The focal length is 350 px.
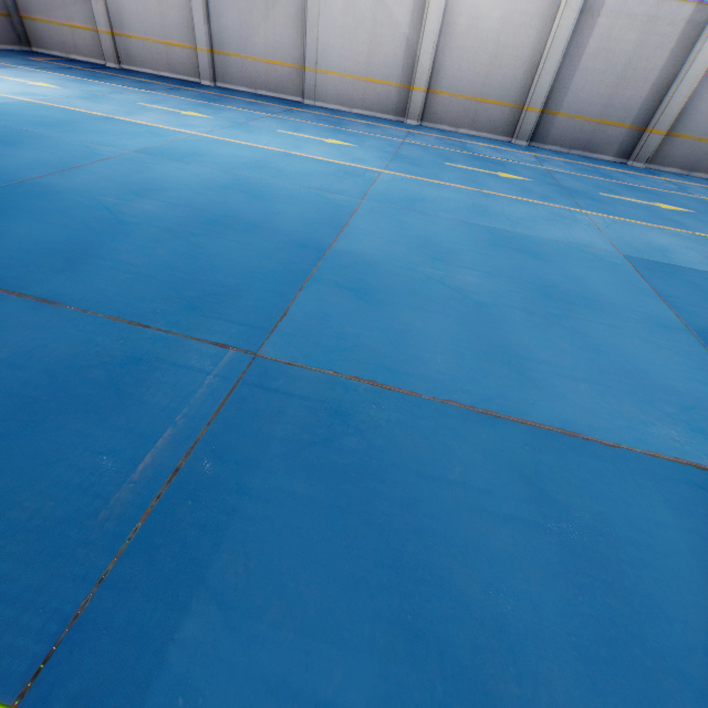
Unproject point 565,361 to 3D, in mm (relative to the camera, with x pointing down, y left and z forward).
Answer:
(62, -1834, 3064)

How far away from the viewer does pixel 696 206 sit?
8.58 metres

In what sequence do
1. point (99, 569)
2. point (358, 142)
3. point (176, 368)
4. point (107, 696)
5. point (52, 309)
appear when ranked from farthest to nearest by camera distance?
point (358, 142), point (52, 309), point (176, 368), point (99, 569), point (107, 696)

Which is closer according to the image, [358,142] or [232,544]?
[232,544]

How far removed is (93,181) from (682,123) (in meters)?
16.4

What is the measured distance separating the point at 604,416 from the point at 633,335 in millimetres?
1480

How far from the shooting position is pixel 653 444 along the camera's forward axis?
96.8 inches

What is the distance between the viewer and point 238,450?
2.00 metres

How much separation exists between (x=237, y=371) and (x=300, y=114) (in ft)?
38.5

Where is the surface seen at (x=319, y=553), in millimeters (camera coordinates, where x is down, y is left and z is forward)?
(934, 163, 1655)

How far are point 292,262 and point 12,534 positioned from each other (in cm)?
295

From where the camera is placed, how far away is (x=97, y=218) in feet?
13.0

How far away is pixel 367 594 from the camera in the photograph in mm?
1556

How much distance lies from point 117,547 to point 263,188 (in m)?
5.15

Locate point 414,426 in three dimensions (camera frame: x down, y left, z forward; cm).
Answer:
(47, -39, 230)

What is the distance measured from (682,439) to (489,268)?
2528 millimetres

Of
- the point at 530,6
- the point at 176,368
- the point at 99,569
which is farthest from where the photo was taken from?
the point at 530,6

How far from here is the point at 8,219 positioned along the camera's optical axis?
3664 millimetres

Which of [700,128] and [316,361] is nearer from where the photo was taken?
[316,361]

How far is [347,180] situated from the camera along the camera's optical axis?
6.34 metres

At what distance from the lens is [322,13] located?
38.3 feet

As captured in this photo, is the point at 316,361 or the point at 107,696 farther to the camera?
the point at 316,361

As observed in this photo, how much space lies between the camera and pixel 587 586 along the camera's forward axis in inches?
66.9
